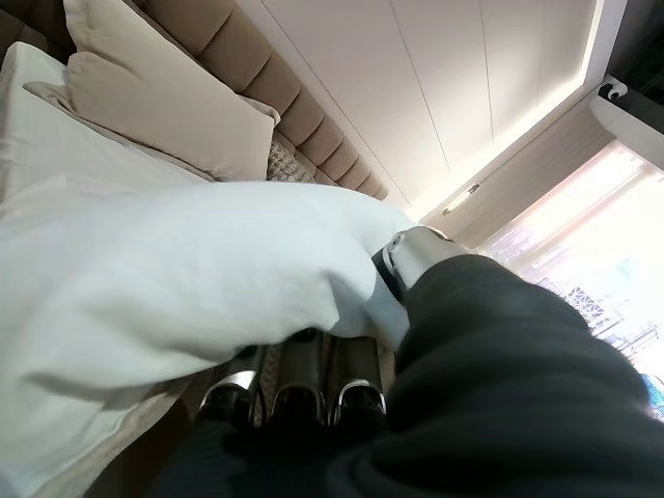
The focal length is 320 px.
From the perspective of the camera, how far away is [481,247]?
129.04 inches

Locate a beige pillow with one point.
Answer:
[156,103]

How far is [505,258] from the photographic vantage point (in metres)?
3.124

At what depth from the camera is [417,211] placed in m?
3.032
